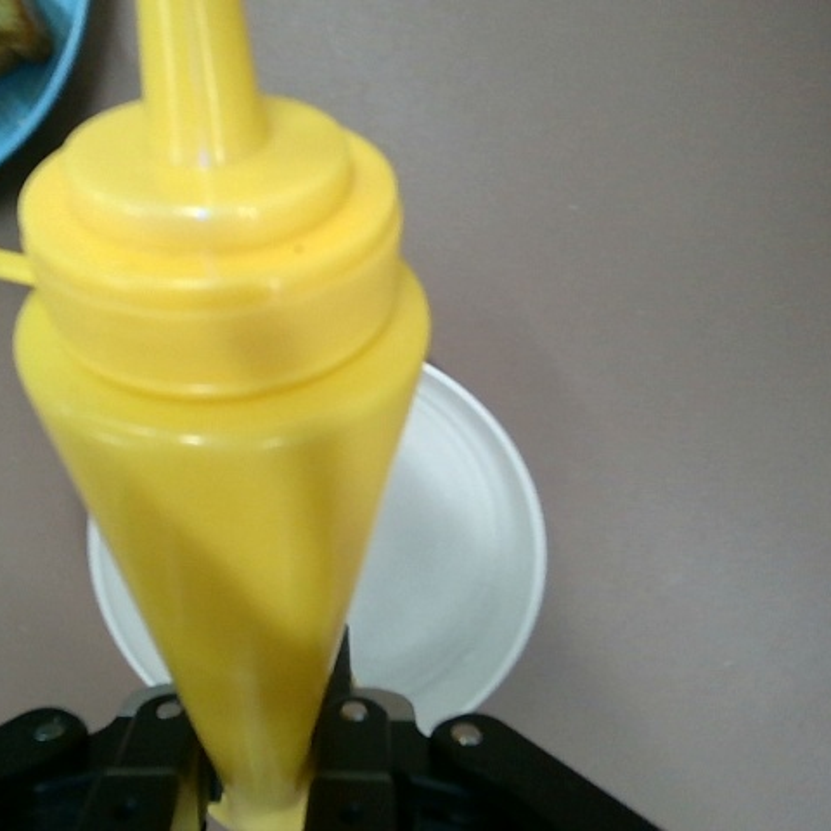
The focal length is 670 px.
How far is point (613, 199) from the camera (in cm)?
28.0
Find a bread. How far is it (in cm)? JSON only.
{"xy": [16, 33], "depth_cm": 26.3}
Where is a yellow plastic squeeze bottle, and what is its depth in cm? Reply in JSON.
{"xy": [224, 324], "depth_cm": 5.9}
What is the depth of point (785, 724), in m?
0.32
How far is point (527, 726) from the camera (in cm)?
32.7
